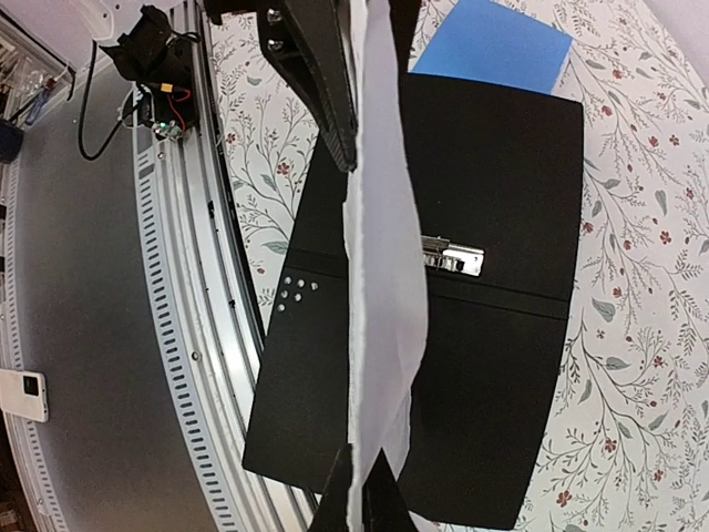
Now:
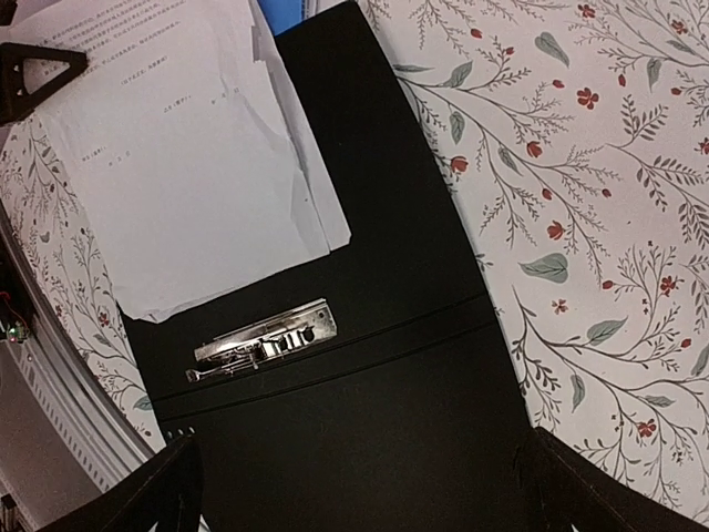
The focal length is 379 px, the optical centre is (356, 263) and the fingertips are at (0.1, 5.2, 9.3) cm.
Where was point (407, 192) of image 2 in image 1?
[558, 223]
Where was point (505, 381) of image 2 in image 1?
[554, 359]
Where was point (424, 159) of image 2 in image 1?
[575, 213]
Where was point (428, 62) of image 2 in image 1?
[599, 166]
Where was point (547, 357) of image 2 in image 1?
[581, 359]
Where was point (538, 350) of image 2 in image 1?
[578, 352]
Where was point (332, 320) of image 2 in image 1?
[480, 266]
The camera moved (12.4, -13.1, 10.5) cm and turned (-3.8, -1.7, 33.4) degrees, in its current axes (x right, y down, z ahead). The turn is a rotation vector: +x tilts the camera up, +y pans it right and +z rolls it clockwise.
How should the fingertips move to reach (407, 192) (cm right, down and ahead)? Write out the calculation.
Match in image 1: (558, 223)
Lens distortion: too large to triangulate
Depth by eye ≈ 24.0 cm
Right of the camera = (x − centre x) × depth ÷ focal length = (407 − 356) × 24.0 ÷ 379 = 3.2 cm
Down from the camera = (y − centre y) × depth ÷ focal length = (192 − 263) × 24.0 ÷ 379 = -4.5 cm
Offset = (right, down, depth) − fingertips = (3.2, -4.5, 24.0) − (0.1, 5.2, 9.3) = (3.1, -9.7, 14.7) cm
Between the fingers? no
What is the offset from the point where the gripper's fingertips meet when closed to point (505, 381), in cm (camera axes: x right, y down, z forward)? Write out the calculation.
Match in image 1: (554, 359)
Lens distortion: too large to triangulate
Depth by eye ≈ 22.8 cm
Right of the camera ≈ 9.8 cm
Down from the camera ≈ 7.8 cm
Offset = (right, down, depth) − fingertips = (9.8, 7.8, 22.8) − (0.1, 5.2, 9.3) = (9.7, 2.6, 13.5) cm
Between the fingers? no
